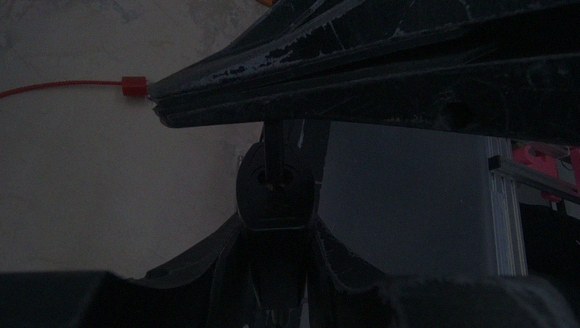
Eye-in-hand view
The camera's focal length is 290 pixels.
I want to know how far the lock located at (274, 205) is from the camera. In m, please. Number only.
0.099
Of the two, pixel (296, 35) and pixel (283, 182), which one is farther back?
pixel (283, 182)
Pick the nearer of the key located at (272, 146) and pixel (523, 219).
key located at (272, 146)
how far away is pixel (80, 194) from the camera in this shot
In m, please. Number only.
0.357
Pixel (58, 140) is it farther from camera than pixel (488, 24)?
Yes
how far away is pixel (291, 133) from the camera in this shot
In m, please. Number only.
0.492
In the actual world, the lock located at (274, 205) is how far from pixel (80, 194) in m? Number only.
0.365
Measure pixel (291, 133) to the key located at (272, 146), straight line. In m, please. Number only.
0.399
